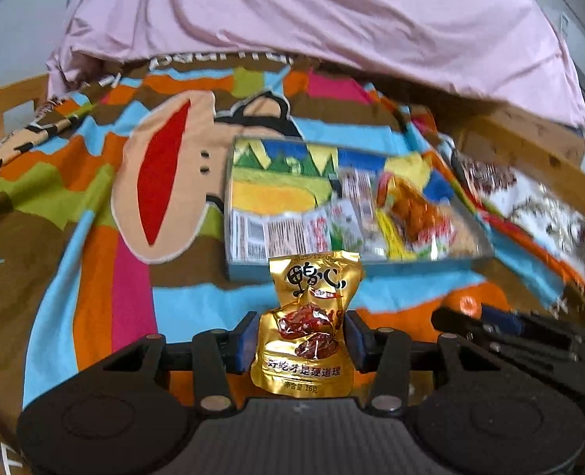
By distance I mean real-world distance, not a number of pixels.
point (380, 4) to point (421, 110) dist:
0.290 m
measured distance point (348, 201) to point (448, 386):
0.298 m
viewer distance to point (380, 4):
0.490 m
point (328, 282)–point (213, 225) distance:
0.187 m
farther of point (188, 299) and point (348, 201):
Point (348, 201)
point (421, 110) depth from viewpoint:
0.634 m
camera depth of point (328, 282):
0.169 m
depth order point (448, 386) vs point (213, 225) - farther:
Point (213, 225)
